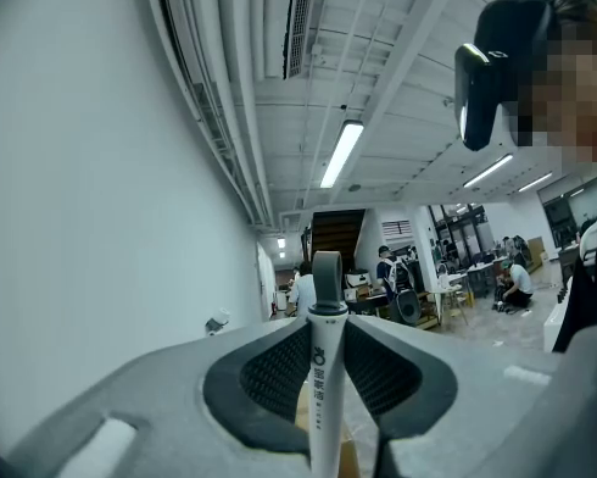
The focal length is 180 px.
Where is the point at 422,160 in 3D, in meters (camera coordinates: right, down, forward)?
(2.112, -1.362, 2.580)

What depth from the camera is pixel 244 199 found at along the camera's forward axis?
259.8 cm

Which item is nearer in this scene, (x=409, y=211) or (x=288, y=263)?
(x=409, y=211)

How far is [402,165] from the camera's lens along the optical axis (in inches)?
107.13

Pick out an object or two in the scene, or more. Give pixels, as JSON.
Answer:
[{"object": "toilet brush", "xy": [324, 381]}]

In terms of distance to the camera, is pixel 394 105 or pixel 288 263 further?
pixel 288 263

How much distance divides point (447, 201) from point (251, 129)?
4919 millimetres

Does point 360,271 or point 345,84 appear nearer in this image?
point 345,84

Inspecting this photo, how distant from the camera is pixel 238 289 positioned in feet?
8.284

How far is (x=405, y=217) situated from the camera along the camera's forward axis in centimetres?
397.7

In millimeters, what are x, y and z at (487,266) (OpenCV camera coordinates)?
(4962, 849, 3389)

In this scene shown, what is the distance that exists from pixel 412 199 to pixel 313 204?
2420 millimetres

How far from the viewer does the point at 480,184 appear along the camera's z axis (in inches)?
126.12

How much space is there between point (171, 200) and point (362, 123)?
1.646 meters

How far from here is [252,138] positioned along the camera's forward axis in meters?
1.504

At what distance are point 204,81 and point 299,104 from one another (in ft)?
2.997

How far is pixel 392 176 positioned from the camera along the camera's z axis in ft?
10.098

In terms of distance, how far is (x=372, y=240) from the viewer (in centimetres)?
401.4
